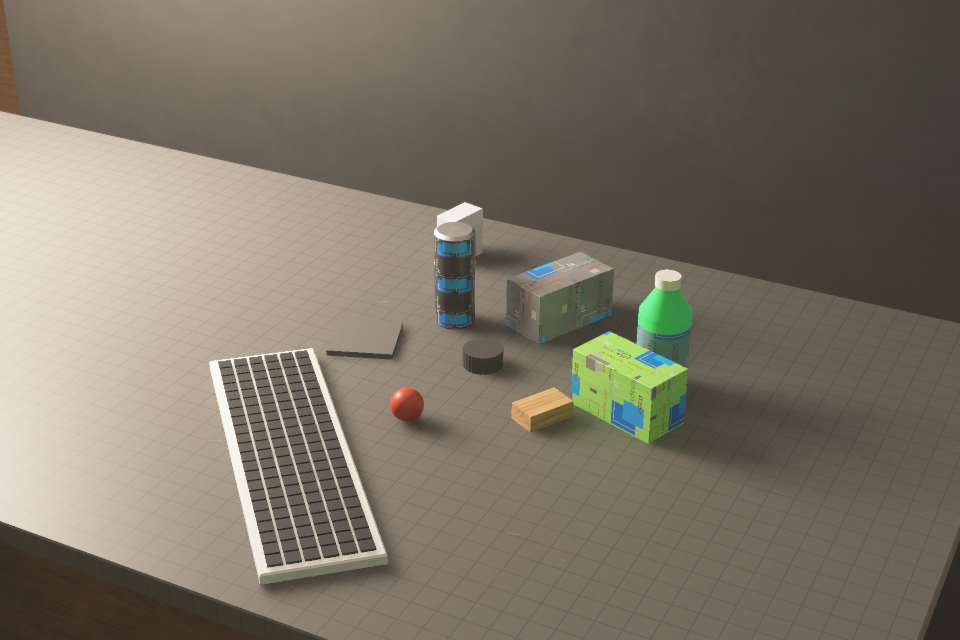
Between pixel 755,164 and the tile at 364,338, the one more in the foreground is the tile at 364,338.
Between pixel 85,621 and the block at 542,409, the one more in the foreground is the block at 542,409.
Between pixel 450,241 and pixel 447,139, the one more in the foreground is pixel 450,241.
